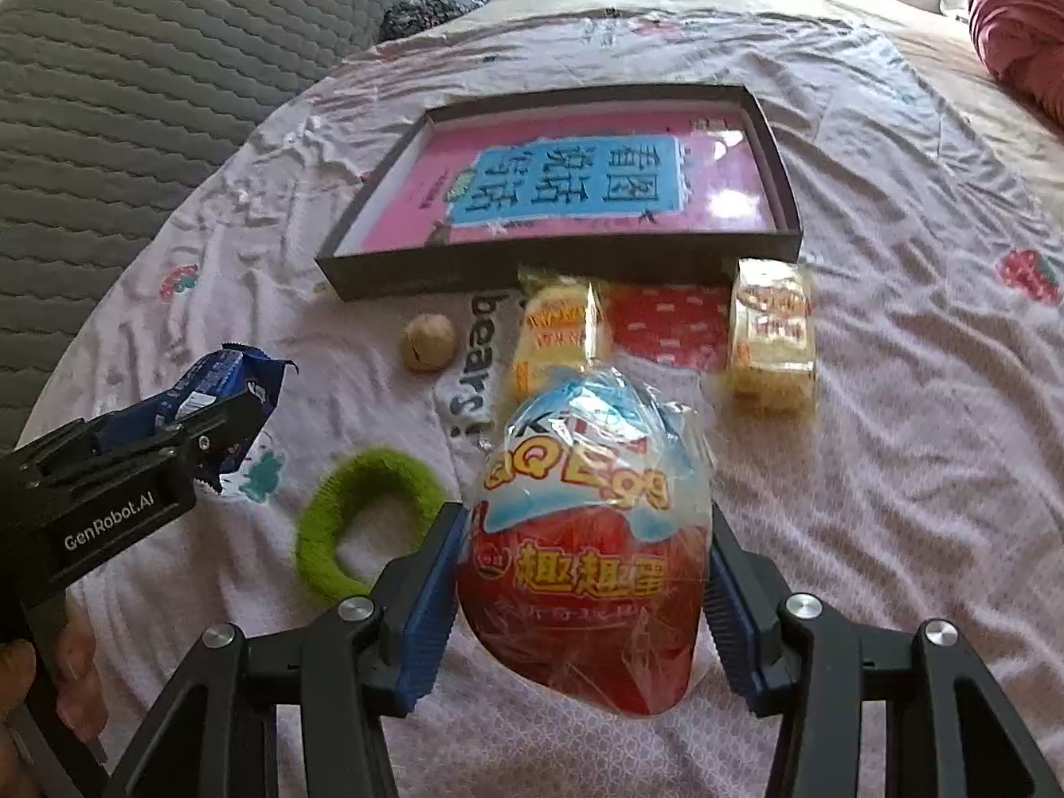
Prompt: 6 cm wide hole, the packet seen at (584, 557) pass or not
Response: Yep.

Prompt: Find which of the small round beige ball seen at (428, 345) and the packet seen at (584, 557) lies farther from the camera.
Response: small round beige ball

